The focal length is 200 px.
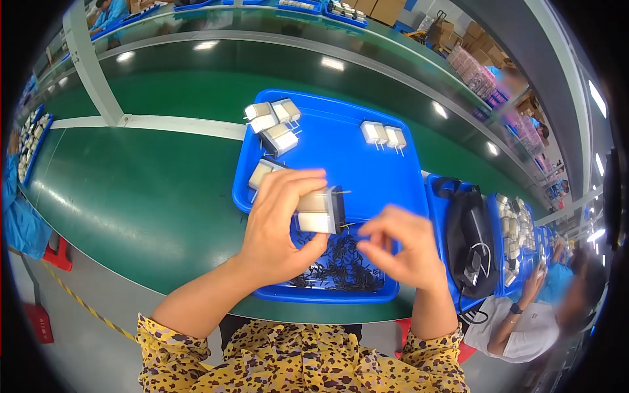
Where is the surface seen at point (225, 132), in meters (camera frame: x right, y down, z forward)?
(-0.165, -0.126, 0.342)

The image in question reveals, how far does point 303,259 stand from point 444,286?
19.8 cm

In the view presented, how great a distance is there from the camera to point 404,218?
0.630ft

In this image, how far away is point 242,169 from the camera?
0.895 ft

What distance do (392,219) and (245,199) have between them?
0.183 metres

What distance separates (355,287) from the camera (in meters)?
0.304

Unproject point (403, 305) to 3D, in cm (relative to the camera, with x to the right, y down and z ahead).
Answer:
(16.4, 19.5, 30.3)

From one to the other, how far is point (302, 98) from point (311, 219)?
26.5 centimetres

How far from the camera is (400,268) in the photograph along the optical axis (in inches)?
7.70

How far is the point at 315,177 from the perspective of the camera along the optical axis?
20.5 centimetres

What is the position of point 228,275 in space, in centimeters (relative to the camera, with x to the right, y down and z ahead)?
(-9.3, 8.5, 19.8)

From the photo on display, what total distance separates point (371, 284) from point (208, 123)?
42.6 cm

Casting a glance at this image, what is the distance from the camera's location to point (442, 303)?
0.692 ft

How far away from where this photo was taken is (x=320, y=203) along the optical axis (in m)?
0.197

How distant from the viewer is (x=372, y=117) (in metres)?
0.392

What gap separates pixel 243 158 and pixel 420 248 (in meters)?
0.255

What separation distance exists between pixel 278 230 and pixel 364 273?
0.204m

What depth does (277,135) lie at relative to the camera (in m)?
0.306
